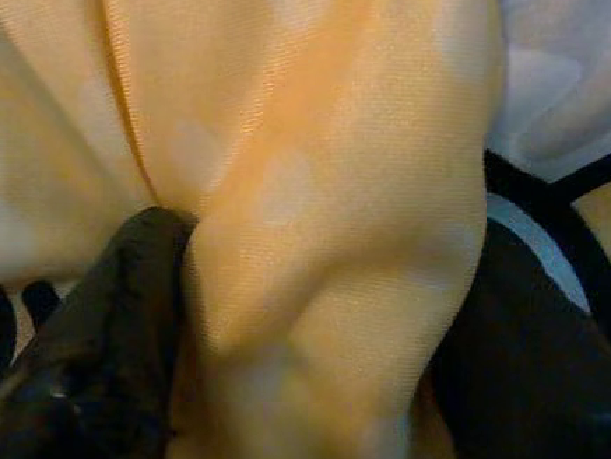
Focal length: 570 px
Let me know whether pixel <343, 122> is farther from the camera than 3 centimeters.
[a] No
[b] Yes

[b]

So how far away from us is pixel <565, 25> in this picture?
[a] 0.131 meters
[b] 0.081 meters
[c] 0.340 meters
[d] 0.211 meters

[b]

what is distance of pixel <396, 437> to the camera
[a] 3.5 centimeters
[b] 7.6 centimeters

[b]

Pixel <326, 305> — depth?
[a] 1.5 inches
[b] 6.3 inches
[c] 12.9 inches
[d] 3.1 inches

[d]

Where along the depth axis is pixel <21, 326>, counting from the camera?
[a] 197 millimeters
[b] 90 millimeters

[b]

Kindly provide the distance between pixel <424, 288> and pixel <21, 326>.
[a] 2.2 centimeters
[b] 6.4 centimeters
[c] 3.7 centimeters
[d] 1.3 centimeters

[b]

